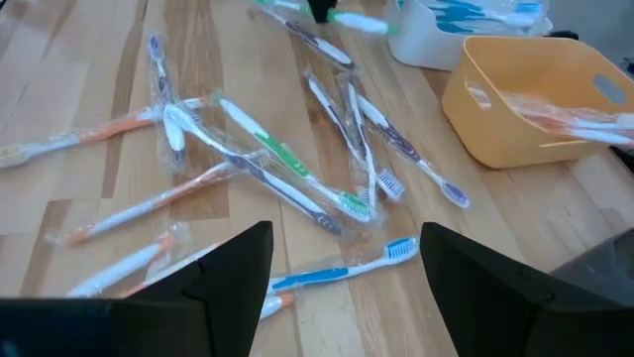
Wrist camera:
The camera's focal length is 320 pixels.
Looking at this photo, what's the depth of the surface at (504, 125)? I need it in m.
0.305m

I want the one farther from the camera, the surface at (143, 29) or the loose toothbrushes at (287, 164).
the surface at (143, 29)

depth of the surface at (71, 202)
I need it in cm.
24.6cm

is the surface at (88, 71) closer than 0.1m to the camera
no

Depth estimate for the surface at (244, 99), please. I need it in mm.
344mm

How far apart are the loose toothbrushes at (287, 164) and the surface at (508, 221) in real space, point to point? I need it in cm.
22.6cm

